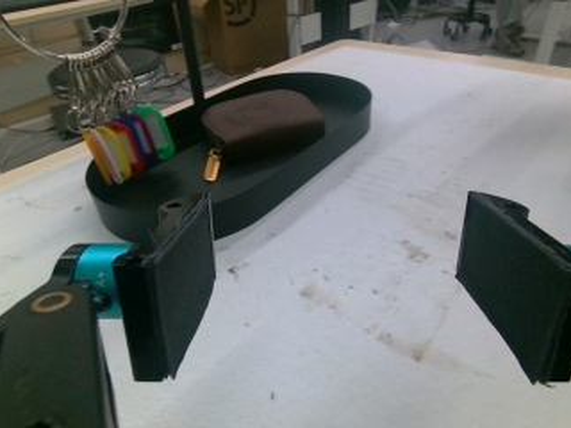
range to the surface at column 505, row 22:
262.4 centimetres
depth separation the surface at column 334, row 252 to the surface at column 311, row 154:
6.0 centimetres
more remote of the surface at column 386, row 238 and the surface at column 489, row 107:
the surface at column 489, row 107
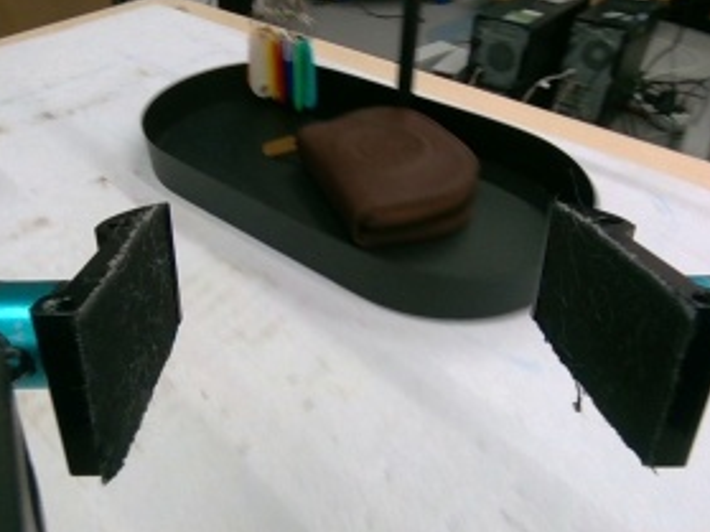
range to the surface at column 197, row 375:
23.8 centimetres
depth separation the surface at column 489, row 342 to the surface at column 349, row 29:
230.1 centimetres
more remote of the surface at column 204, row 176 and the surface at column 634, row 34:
the surface at column 634, row 34
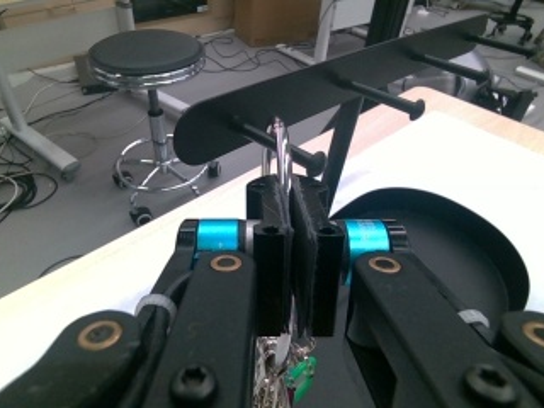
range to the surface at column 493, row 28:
291.4 centimetres
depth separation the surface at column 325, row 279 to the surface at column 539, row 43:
253.8 centimetres
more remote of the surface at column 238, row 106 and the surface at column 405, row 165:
the surface at column 405, row 165
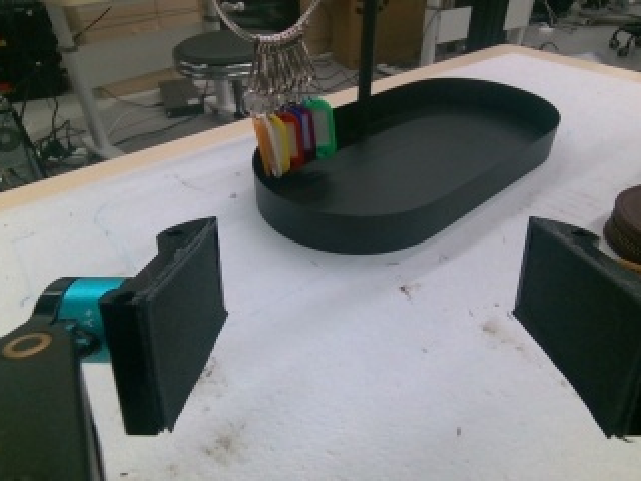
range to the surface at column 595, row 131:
41.6 centimetres
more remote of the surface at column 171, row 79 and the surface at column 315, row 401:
the surface at column 171, row 79
